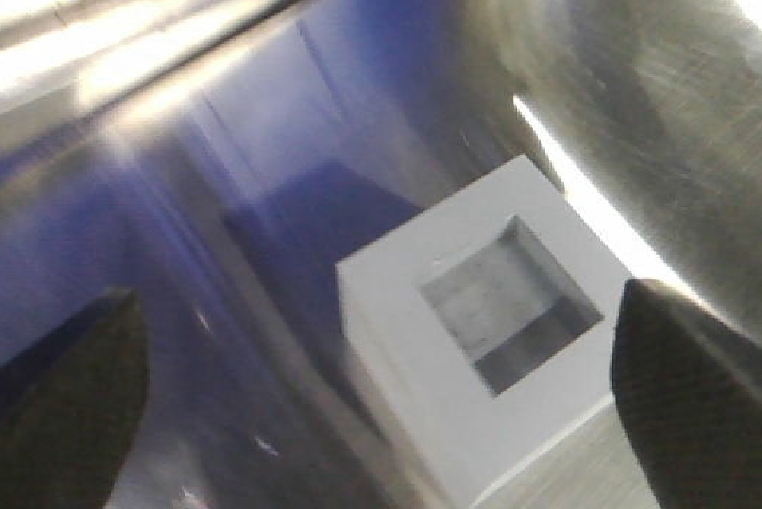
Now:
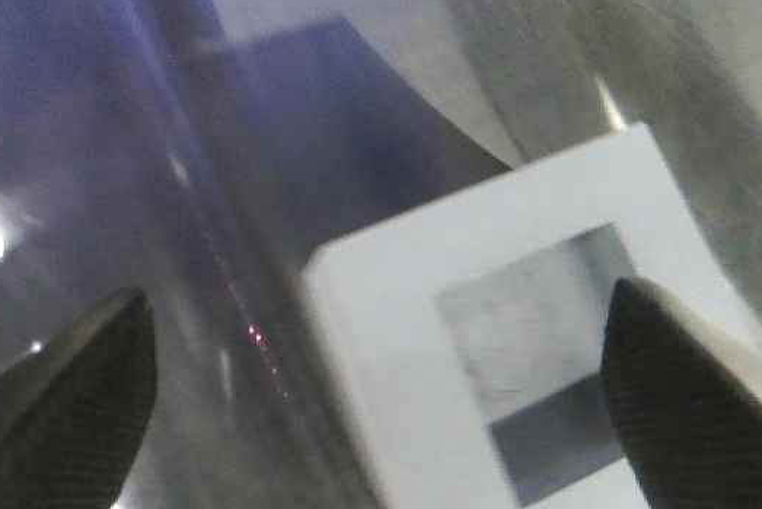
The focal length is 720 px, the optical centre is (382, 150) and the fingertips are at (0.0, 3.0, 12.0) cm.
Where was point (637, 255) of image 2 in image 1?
[541, 234]
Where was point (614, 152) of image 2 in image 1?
[507, 174]
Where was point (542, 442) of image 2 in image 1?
[511, 368]
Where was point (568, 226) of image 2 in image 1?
[493, 227]
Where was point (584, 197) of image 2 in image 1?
[498, 207]
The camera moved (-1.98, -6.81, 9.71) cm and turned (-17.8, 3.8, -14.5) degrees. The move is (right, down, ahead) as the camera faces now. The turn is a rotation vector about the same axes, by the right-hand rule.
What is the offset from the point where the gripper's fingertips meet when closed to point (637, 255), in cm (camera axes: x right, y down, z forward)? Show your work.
Match in image 1: (541, 234)
Lens distortion: small
Without the rotation = (541, 234) rotated by (17.8, -3.8, 14.5) degrees = (495, 42)
Disparity in y = 42 - 255 = -213 px
Pixels from centre = 42 - 150 = -108 px
Depth = (focal length * move down - pixels from centre * move ahead) / disparity = (720 * (-6.81) - (-108) * 9.71) / (-213) = (-4903.2 - (-1048.68)) / (-213) = -3854.52 / (-213) = 18.1 cm
Right of the camera = (x - centre x) * depth / focal length = (637 - 382) * 18.1 / 720 = 6.4 cm
Down from the camera = (y - centre y) * depth / focal length = (255 - 150) * 18.1 / 720 = 2.6 cm
From the fingertips = (right, down, depth) - fingertips = (6.4, 2.6, 18.1) - (0.0, 3.0, 12.0) = (6.4, -0.4, 6.1) cm
Would the fingertips close on that exact spot? no
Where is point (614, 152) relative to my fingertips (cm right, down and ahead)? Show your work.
Match in image 1: (507, 174)
Lens distortion: small
Without the rotation = (507, 174) rotated by (17.8, -3.8, 14.5) degrees = (480, -26)
Disparity in y = -26 - 152 = -178 px
Pixels from centre = -26 - 150 = -176 px
Depth = (focal length * move down - pixels from centre * move ahead) / disparity = (720 * (-6.81) - (-176) * 9.71) / (-178) = (-4903.2 - (-1708.96)) / (-178) = -3194.24 / (-178) = 17.9 cm
Right of the camera = (x - centre x) * depth / focal length = (614 - 382) * 17.9 / 720 = 5.8 cm
Down from the camera = (y - centre y) * depth / focal length = (152 - 150) * 17.9 / 720 = 0.0 cm
From the fingertips = (right, down, depth) - fingertips = (5.8, 0.0, 17.9) - (0.0, 3.0, 12.0) = (5.8, -3.0, 5.9) cm
Would the fingertips close on that exact spot? no
